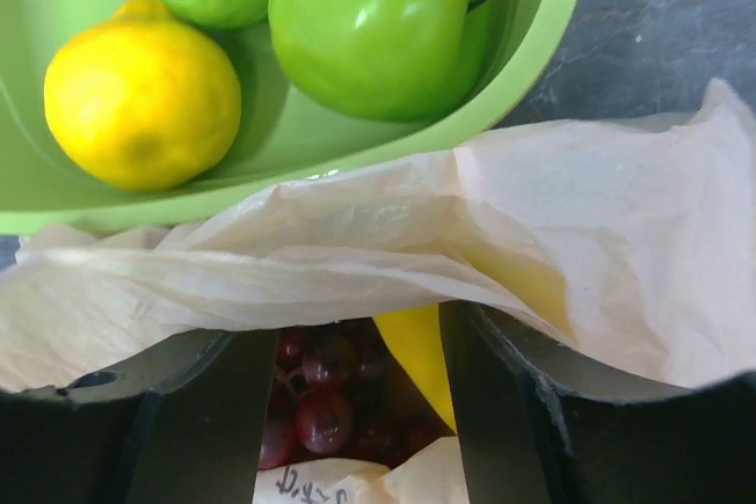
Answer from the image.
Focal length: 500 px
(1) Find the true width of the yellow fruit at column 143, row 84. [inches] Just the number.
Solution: 2.8
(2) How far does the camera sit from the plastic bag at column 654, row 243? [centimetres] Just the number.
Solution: 14.9
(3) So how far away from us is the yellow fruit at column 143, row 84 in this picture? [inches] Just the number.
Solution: 7.1
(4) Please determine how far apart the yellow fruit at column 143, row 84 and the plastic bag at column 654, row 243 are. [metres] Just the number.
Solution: 0.179
